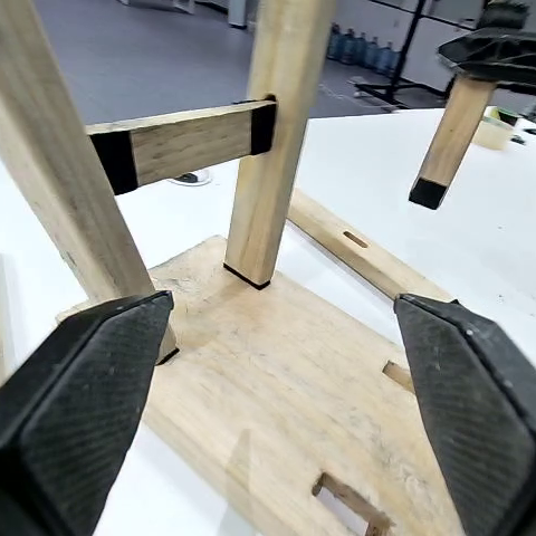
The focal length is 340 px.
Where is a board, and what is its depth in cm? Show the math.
Pixel: (303, 391)
Edges: (238, 511), (357, 322)
Span in pixels = √((357 - 238)² + (511 - 322)²) = 223 px
Actual span ≈ 14.0 cm
Distance = focal length · actual span / span in pixels = 340 · 14.0 / 223 = 21.3 cm
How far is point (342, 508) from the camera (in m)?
0.169
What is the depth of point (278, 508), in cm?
15.2
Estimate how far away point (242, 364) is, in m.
0.200
